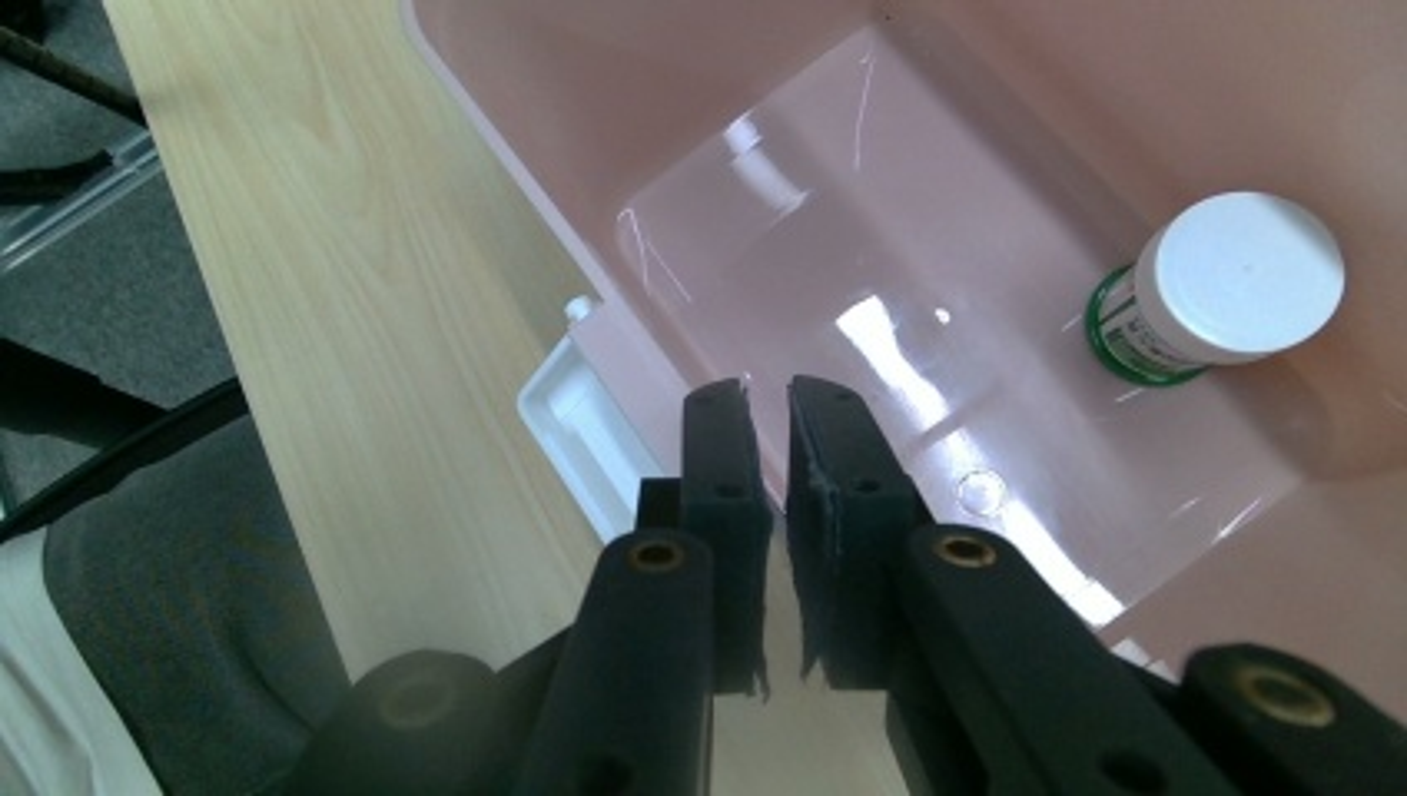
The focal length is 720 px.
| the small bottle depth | 17 centimetres |
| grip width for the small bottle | 4 centimetres |
